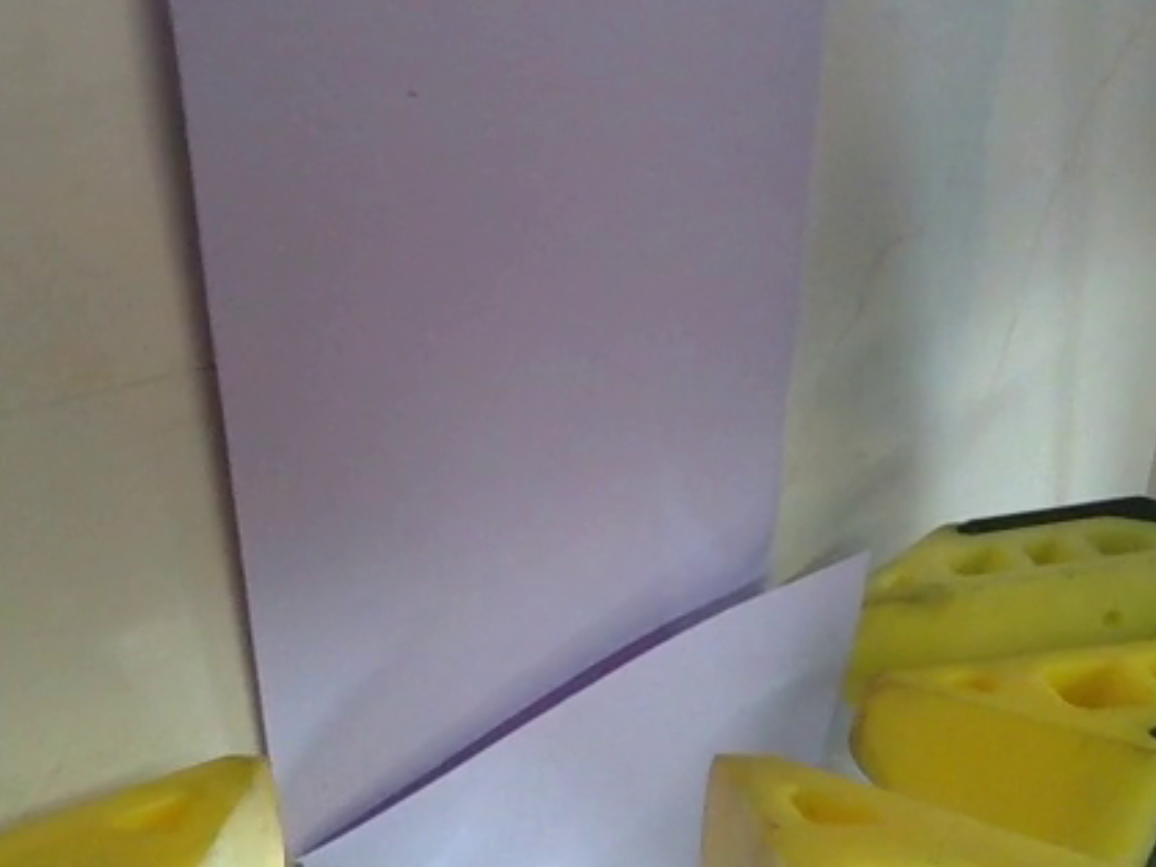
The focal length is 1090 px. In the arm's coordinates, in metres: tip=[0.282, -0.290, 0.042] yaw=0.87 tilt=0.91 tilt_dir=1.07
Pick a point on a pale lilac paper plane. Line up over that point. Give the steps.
Pale lilac paper plane: at (500, 15)
Going straight down, the gripper lands at: (296, 713)
Gap right in the image ≈ 0.031 m
Gap up in the image ≈ 0.067 m
Image right, in the arm's axes = (cos(yaw), sin(yaw)) = (cos(0.87), sin(0.87)) = (0.645, 0.764)
Image up, in the arm's axes = (-sin(yaw), cos(yaw)) = (-0.764, 0.645)
Move = gap right × image right + gap up × image up = 0.031 × (0.645, 0.764) + 0.067 × (-0.764, 0.645) = (-0.031, 0.067) m
Goal = tip + move = (0.282, -0.290) + (-0.031, 0.067) = (0.251, -0.223) m
Distance to move = √((-0.031)² + 0.067²) = 0.074 m
Already lined up (within 0.02 m)? 0.074 ≥ 0.02, so no
